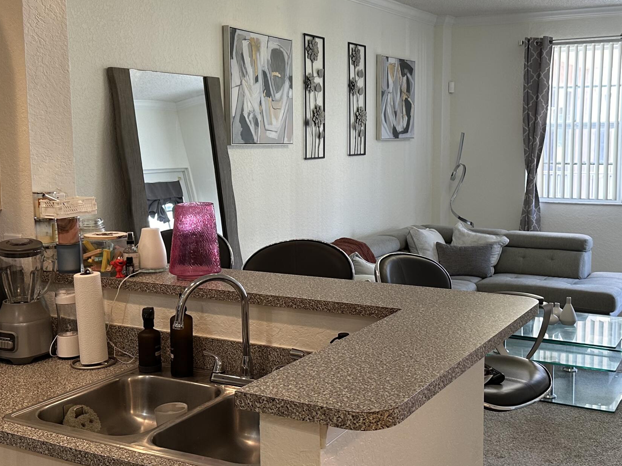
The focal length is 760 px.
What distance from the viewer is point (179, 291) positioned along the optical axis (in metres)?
2.41

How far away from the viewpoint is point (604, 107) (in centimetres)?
685

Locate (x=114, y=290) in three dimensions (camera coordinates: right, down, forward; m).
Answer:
(-0.65, 0.19, 2.59)

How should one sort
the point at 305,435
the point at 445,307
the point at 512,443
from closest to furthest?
the point at 305,435, the point at 445,307, the point at 512,443

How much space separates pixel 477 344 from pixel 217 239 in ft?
3.94

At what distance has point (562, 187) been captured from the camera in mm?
7165

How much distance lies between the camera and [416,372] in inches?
56.1

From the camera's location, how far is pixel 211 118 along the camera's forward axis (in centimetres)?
445

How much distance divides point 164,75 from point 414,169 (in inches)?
142

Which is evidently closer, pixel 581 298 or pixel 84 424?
pixel 84 424

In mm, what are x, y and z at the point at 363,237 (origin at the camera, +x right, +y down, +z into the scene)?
(440, 37, 6302)

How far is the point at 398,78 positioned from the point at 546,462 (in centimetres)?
413

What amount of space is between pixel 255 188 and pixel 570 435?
7.91 feet

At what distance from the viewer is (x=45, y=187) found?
110 inches

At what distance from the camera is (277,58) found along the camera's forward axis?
510cm

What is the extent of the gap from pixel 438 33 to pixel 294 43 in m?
2.66

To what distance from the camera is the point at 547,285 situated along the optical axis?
18.8 ft

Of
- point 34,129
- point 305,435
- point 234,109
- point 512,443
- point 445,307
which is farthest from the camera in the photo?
point 234,109

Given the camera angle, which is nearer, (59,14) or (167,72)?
(59,14)

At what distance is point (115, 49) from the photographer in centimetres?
390

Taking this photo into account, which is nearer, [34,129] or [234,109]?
[34,129]

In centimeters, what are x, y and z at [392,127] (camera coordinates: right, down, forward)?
(74, -94, 674)

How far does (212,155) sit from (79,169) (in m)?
0.93
